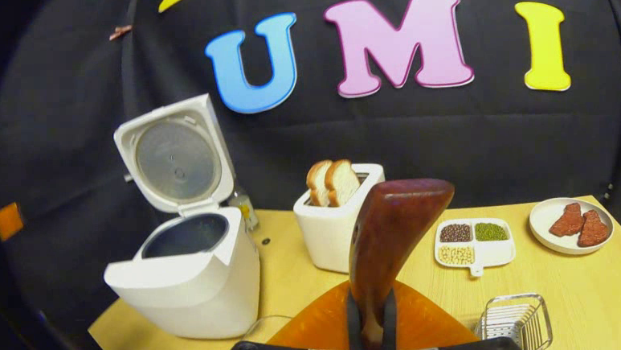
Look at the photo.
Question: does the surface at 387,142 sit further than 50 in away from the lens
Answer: no

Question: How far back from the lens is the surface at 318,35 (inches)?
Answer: approx. 24.1 in

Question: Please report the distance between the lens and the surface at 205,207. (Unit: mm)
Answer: approx. 521 mm

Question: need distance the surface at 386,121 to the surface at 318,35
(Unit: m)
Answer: approx. 0.333 m

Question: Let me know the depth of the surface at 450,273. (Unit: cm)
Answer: approx. 37.4 cm

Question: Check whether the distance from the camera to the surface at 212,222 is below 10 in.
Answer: no

